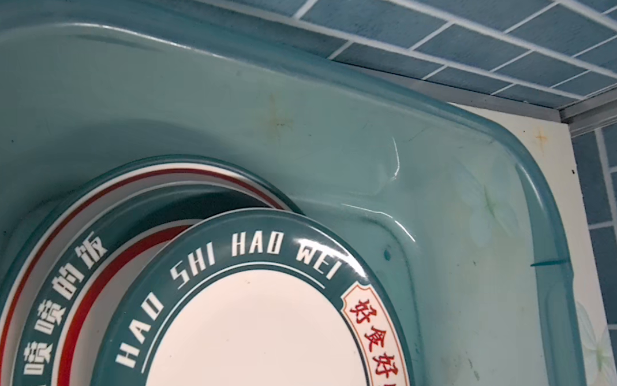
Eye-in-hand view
Looking through the camera, pixel 300,201 is about 0.27 m away.
Between pixel 494,0 and pixel 362,279, the nearer to the camera turns out to be pixel 362,279.
From the viewpoint of this photo, pixel 313,80 is 0.19 m away.
